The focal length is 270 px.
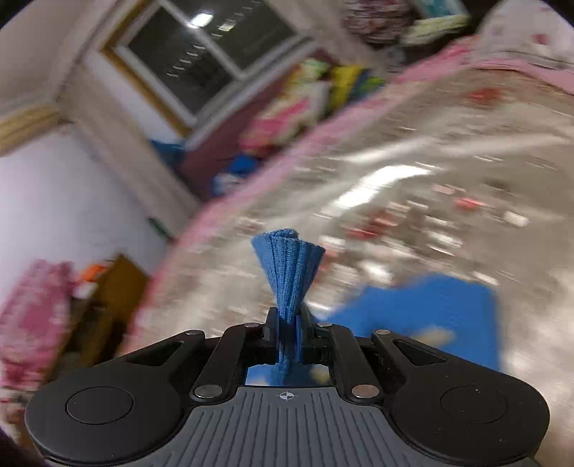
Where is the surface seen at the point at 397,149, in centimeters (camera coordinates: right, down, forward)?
(22.8, -20.6, 49.8)

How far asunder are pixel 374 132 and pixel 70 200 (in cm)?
225.6

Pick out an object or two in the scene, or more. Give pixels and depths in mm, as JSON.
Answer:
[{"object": "sweater", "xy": [423, 305], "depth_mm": 234}]

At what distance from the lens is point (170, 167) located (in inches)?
85.84

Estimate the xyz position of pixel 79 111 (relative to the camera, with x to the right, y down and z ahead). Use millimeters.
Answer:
(-1997, -1316, 1728)

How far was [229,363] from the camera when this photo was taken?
0.068 meters

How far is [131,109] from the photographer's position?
76.88 inches

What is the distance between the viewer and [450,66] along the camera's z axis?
2.043ft

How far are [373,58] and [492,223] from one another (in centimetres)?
182.9

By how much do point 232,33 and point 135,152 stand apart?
4.467ft

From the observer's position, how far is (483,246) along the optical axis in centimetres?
24.3

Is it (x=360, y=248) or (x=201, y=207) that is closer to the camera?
(x=360, y=248)

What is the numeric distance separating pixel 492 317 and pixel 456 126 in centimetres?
42.6

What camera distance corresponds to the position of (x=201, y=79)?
78.46 inches

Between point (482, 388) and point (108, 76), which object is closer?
point (482, 388)

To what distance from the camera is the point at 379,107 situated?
768mm

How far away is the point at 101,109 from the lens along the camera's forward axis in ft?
5.876

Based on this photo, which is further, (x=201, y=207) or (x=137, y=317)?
(x=201, y=207)
